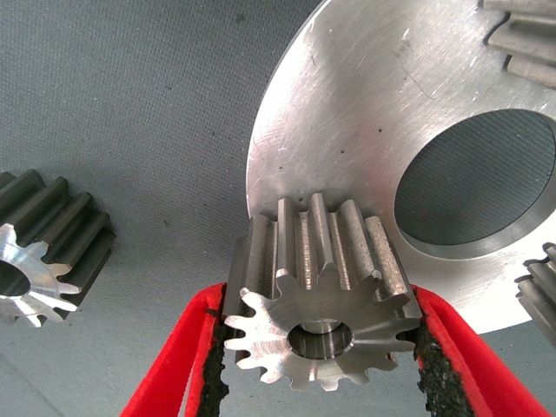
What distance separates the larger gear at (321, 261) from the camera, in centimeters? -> 7.3 cm
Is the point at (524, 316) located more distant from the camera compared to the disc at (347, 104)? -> Yes
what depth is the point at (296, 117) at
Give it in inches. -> 3.3 in
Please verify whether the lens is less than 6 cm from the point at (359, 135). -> No
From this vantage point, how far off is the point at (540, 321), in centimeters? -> 10.8 cm
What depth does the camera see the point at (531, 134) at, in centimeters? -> 9.3 cm
